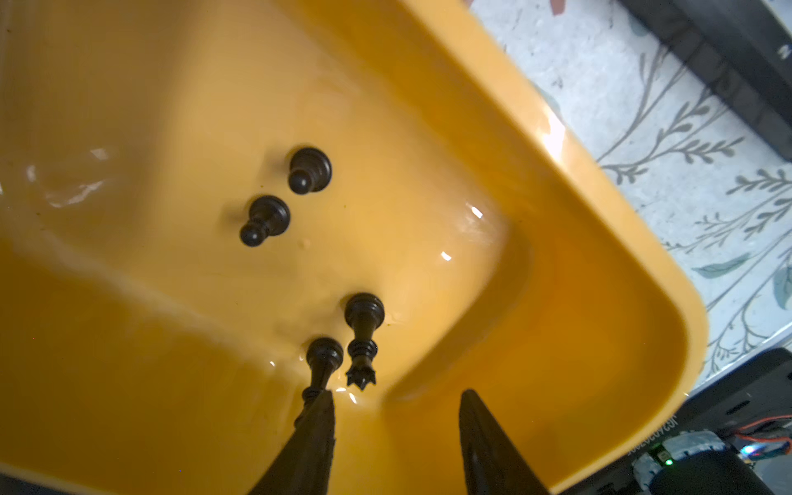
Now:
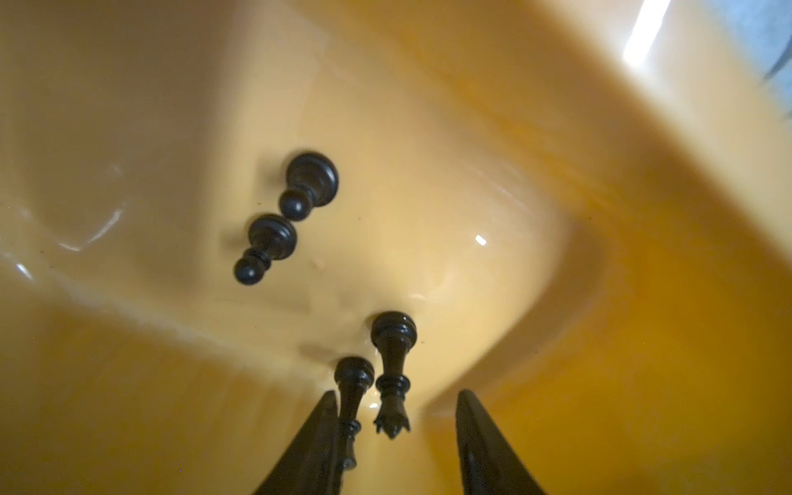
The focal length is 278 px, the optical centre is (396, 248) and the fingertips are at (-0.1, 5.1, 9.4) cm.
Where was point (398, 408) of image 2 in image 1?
[367, 365]
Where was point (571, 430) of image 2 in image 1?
[507, 396]
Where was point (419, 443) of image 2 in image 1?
[380, 427]
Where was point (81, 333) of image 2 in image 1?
[65, 294]
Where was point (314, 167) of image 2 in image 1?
[315, 158]
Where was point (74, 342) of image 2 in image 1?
[57, 302]
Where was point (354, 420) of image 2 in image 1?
[324, 389]
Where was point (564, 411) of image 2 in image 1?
[503, 381]
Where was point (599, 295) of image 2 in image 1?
[530, 285]
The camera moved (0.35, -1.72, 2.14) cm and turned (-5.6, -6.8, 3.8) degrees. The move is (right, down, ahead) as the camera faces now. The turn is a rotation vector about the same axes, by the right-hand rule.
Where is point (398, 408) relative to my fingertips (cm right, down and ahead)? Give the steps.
Same point in image 1: (367, 365)
Lens distortion: small
Without the rotation = (367, 365) rotated by (5.6, 6.8, -3.8) degrees = (407, 334)
Disparity in y = 334 - 408 = -74 px
Pixels from centre = 334 - 248 = 86 px
Depth = (focal length × move down - pixels from centre × move ahead) / disparity = (278 × (-1.72) - 86 × 2.14) / (-74) = (-478.16 - 184.04) / (-74) = -662.2 / (-74) = 8.9 cm
Right of the camera ≈ 0.1 cm
Down from the camera ≈ 4.8 cm
From the fingertips = (right, down, depth) - fingertips = (0.1, 4.8, 8.9) - (-0.1, 5.1, 9.4) = (0.2, -0.3, -0.5) cm
Would the fingertips close on that exact spot? yes
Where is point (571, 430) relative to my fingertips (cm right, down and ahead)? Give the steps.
Same point in image 1: (507, 396)
Lens distortion: small
Without the rotation = (507, 396) rotated by (5.6, 6.8, -3.8) degrees = (550, 361)
Disparity in y = 361 - 430 = -69 px
Pixels from centre = 361 - 248 = 113 px
Depth = (focal length × move down - pixels from centre × move ahead) / disparity = (278 × (-1.72) - 113 × 2.14) / (-69) = (-478.16 - 241.82) / (-69) = -719.98 / (-69) = 10.4 cm
Right of the camera ≈ 6.6 cm
Down from the camera ≈ 6.4 cm
From the fingertips = (right, down, depth) - fingertips = (6.6, 6.4, 10.4) - (-0.1, 5.1, 9.4) = (6.7, 1.3, 1.0) cm
Would the fingertips close on that exact spot? no
